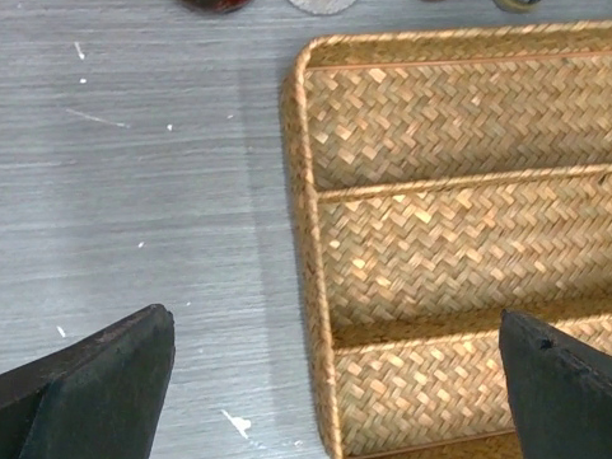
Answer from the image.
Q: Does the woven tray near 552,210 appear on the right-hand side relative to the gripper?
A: Yes.
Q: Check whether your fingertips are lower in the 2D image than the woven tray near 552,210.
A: Yes.
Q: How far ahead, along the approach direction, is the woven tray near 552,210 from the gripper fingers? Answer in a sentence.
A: Along where the gripper points, the separation between its tips and the woven tray near 552,210 is 0.178 m.
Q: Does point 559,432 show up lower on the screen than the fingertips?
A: Yes.
